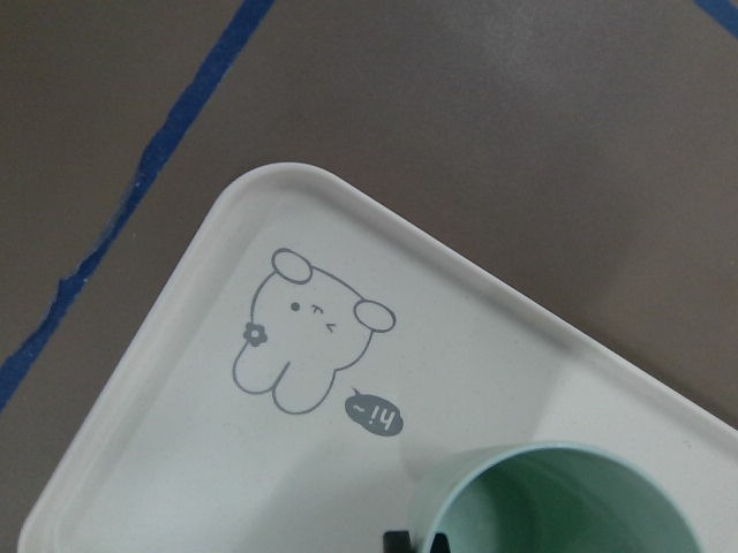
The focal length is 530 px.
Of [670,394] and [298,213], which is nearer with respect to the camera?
[298,213]

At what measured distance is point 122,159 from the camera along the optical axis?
0.217 meters

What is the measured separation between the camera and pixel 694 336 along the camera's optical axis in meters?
0.251

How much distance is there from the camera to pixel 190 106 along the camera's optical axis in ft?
0.712

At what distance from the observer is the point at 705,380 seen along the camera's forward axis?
0.254m

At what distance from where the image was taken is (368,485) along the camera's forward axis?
9.55 inches

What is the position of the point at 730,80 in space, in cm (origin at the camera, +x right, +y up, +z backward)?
(16.1, 8.7, -23.6)

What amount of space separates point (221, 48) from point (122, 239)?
88 mm

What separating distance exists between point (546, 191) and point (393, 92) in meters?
0.079

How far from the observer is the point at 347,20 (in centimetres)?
21.8

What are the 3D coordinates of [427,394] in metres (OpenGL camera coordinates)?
(0.026, -0.054, -0.239)

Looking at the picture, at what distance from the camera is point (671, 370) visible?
0.252m

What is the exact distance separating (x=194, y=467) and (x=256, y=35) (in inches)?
7.31

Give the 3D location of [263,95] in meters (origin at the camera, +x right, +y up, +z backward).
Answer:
(-0.044, 0.074, -0.219)

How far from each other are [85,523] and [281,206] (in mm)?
162

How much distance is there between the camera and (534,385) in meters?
0.243

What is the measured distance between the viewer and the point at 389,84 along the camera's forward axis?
223mm

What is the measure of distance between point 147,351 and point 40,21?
138mm

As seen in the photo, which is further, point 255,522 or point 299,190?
point 255,522

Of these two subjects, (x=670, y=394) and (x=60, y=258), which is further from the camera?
(x=670, y=394)

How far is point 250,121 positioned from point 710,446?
26.0cm
